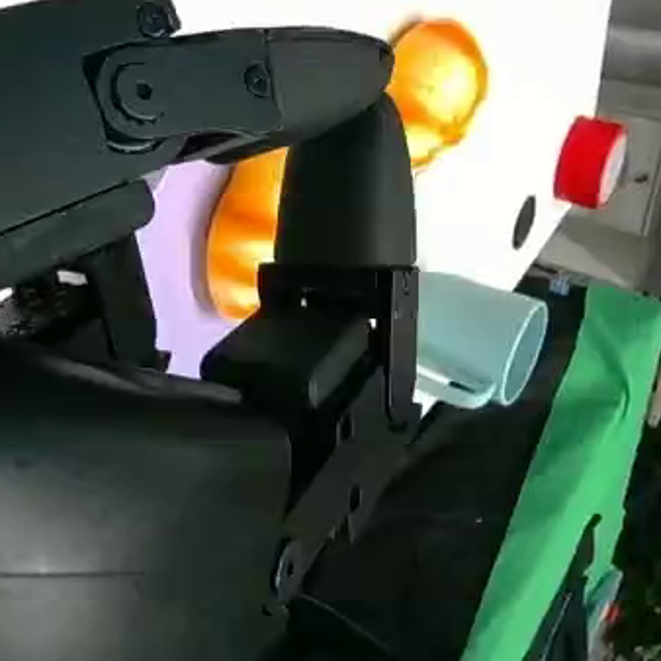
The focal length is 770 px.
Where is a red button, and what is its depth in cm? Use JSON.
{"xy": [589, 161], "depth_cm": 79.4}
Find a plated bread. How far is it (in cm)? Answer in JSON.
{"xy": [243, 239], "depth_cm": 33.0}
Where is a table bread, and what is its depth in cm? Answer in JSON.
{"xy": [437, 83], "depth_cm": 43.0}
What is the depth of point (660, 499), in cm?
205.5
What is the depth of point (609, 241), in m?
2.33
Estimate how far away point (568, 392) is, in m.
1.10
